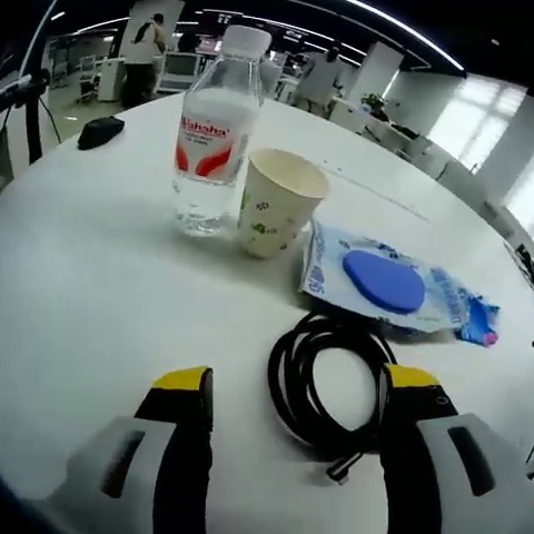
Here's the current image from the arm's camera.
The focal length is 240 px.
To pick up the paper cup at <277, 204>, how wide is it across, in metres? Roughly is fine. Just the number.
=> 0.06
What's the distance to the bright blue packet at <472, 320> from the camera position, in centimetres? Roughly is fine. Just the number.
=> 28
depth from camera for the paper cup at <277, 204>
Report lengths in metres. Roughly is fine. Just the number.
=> 0.16
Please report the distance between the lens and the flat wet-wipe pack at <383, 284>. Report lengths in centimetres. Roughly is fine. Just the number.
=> 23
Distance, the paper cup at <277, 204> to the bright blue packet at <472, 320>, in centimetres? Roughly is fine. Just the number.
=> 33
